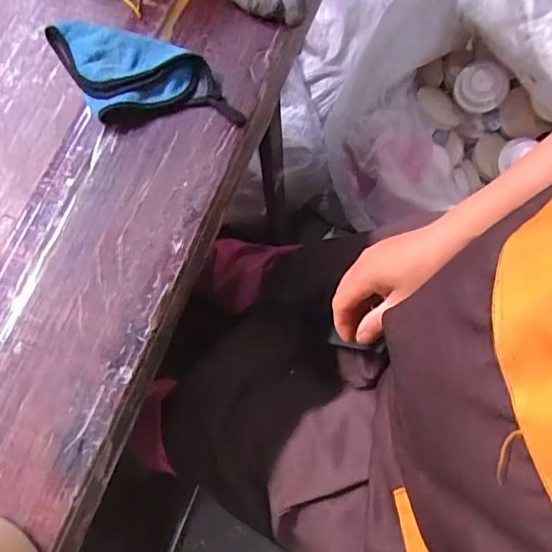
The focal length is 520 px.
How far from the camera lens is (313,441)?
1.698 feet

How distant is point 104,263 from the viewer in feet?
1.547

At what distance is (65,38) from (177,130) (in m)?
0.157

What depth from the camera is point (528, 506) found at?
23.7cm

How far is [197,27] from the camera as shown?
1.747 ft

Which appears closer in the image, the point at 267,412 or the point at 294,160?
the point at 267,412

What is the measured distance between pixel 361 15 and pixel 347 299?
0.607m

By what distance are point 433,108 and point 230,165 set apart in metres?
0.479

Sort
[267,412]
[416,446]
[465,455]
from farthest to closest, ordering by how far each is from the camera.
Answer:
1. [267,412]
2. [416,446]
3. [465,455]

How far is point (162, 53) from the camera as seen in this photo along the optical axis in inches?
20.01

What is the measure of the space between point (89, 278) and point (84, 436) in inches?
5.38

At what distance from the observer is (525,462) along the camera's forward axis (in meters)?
0.234

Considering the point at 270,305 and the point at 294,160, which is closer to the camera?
the point at 270,305

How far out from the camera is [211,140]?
1.648 feet

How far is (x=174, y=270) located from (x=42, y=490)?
20.8cm

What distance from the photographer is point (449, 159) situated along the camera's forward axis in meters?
0.852

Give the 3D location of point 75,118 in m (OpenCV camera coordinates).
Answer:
(-0.201, -0.157, 0.517)

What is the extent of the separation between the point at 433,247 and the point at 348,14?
0.608 m

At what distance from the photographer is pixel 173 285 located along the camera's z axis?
0.468 m

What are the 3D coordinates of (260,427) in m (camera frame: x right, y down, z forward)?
(-0.018, 0.176, 0.606)

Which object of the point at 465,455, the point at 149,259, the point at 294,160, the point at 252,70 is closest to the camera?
the point at 465,455

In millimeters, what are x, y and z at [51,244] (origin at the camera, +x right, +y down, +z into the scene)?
(-209, -29, 481)

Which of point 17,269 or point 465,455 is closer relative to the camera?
point 465,455
